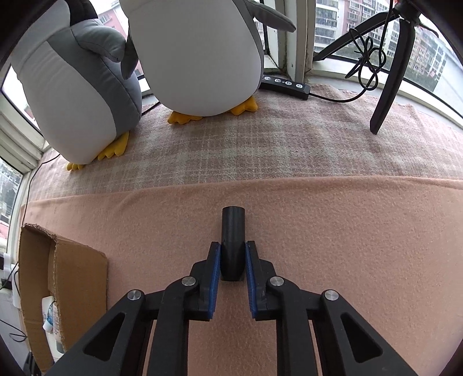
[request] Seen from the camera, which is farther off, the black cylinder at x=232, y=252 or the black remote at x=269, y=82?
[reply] the black remote
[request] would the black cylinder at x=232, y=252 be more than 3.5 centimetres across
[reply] no
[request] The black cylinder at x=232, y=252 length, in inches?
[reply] 2.0 inches
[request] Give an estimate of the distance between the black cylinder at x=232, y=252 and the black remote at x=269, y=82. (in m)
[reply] 0.199 metres
